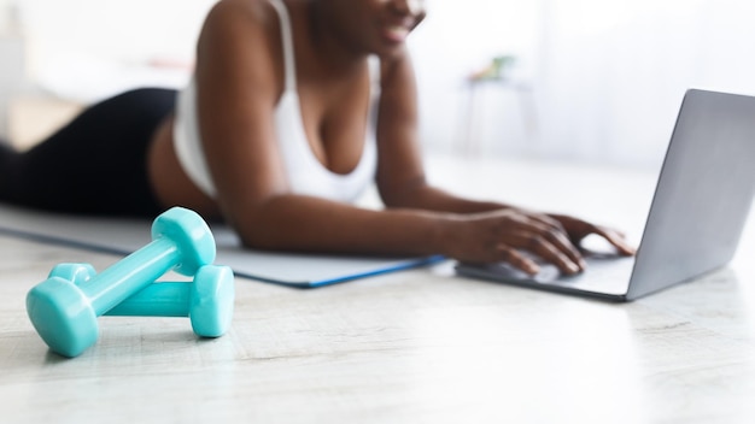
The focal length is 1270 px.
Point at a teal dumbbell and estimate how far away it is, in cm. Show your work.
Position in the image: (118, 282)
Opposite edges: (36, 330), (208, 227)
Apparent size = sqrt((208 - 36)^2 + (330 - 227)^2) = 200 px
Physical size: about 15.5 cm
Distance = focal length * physical size / apparent size = 1270 * 15.5 / 200 = 98.4 cm
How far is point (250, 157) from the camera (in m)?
1.397
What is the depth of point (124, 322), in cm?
108.9
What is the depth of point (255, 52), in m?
1.444
